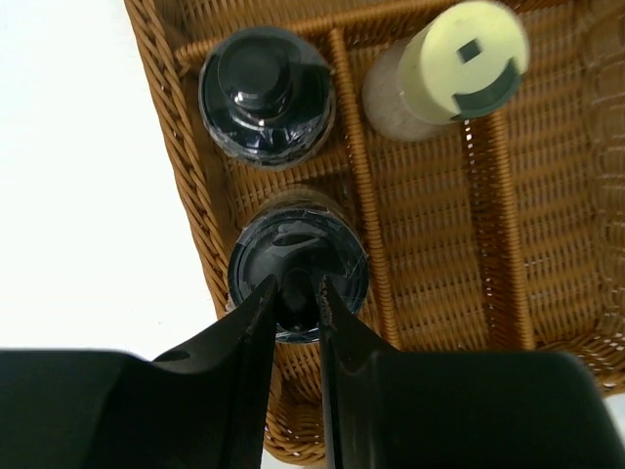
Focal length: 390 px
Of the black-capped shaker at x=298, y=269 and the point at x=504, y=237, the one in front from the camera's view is the black-capped shaker at x=298, y=269.
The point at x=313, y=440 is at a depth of 26 centimeters.
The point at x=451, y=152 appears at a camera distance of 27 centimeters.
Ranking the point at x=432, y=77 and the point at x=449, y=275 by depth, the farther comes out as the point at x=449, y=275.
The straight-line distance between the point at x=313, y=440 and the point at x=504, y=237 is 19 centimeters.
